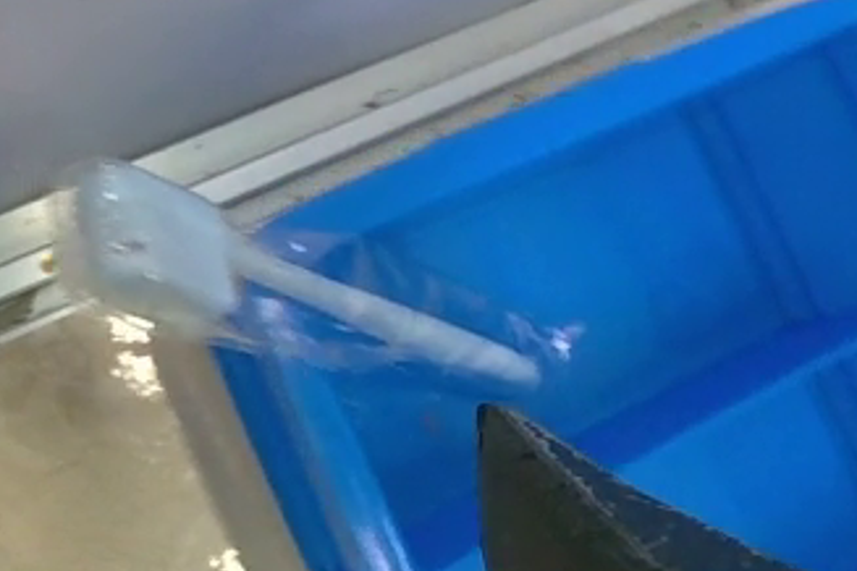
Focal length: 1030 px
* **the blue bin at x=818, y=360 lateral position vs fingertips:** 155 millimetres to the right.
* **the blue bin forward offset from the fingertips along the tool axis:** 82 millimetres.
